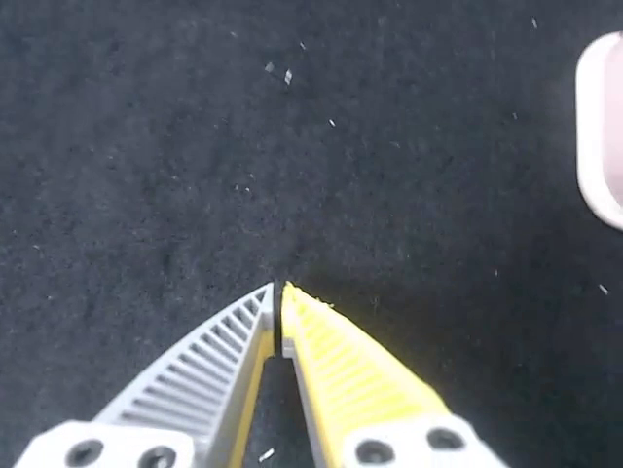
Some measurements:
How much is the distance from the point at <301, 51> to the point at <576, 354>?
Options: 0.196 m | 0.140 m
0.140 m
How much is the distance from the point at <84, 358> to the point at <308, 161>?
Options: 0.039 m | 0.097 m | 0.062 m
0.097 m
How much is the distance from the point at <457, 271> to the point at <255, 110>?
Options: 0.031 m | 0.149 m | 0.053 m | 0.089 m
0.089 m
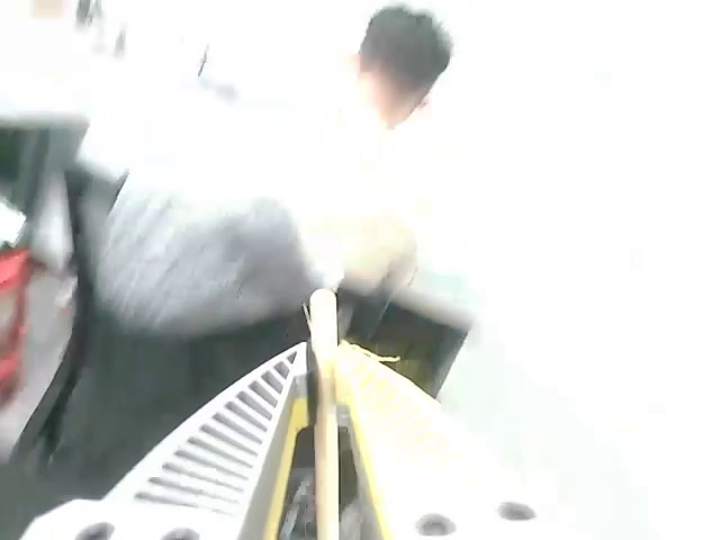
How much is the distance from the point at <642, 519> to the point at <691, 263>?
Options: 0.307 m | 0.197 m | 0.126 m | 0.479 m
0.479 m
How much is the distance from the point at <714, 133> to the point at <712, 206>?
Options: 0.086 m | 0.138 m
0.138 m
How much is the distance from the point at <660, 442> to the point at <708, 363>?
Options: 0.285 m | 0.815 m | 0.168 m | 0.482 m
0.168 m
